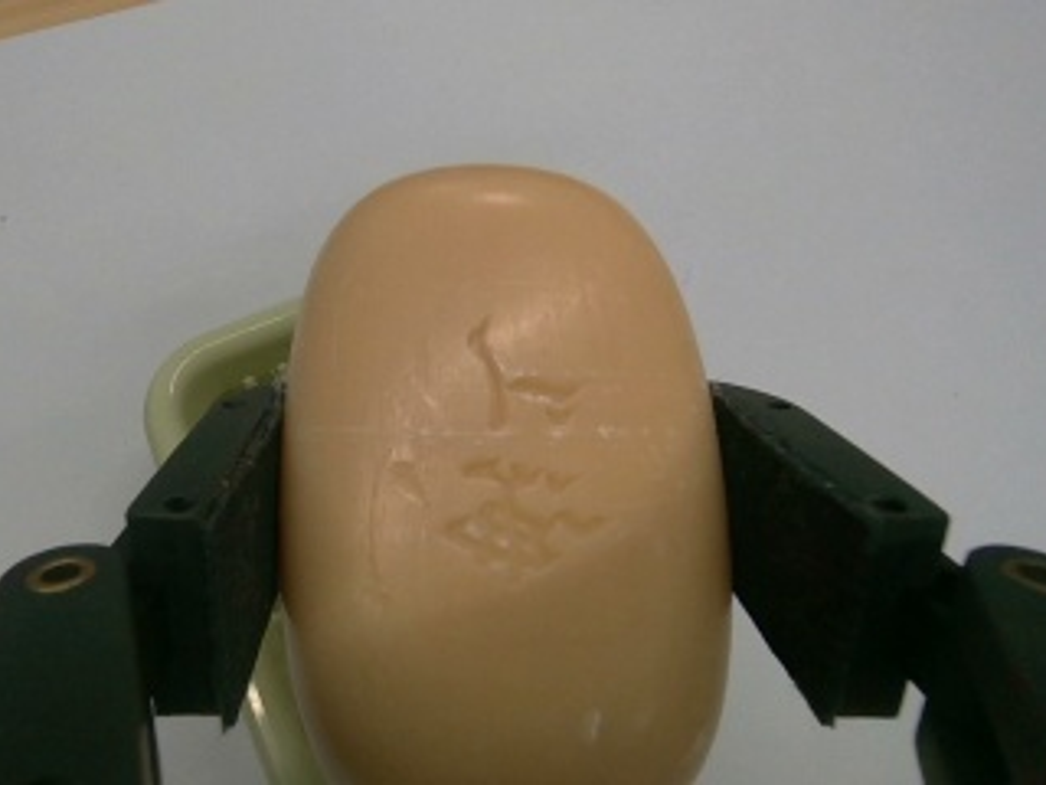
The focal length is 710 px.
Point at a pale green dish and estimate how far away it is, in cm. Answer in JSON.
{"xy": [230, 358], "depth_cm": 16.7}
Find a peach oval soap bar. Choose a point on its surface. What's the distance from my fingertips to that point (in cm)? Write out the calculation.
Where the fingertips would meet: at (482, 440), depth ≈ 11.4 cm
Peach oval soap bar: at (505, 547), depth ≈ 7.4 cm
Ahead = object depth − fingertip depth = 7.4 − 11.4 = -4.0 cm
Right of the fingertips ≈ -0.1 cm
Down from the fingertips ≈ 0.9 cm
Total distance = √(ahead² + right² + down²) = √((-4.0)² + (-0.1)² + 0.9²) = 4.1 cm
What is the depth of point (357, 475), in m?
0.078
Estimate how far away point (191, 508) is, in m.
0.068
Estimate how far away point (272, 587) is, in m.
0.085
